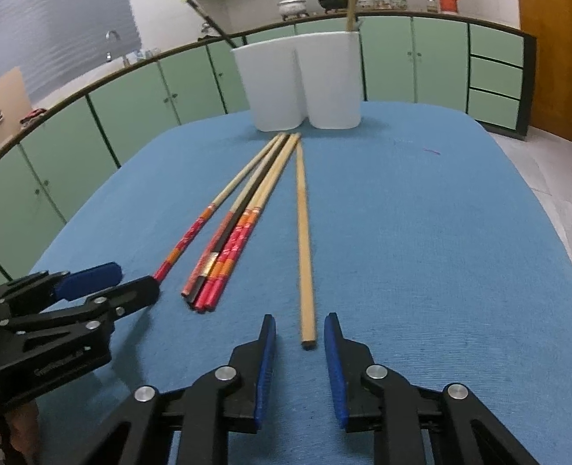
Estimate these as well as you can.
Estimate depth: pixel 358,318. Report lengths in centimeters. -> 12.7 centimeters, roughly.
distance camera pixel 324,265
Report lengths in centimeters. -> Roughly 15.8 centimeters from the viewpoint.
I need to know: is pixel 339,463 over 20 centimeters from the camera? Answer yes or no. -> No
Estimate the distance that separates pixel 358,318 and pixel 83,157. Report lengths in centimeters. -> approx 152.4 centimeters
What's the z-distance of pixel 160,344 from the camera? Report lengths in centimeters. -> Estimated at 13.7 centimeters.
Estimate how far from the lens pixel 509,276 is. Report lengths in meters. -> It's about 0.118 meters away.
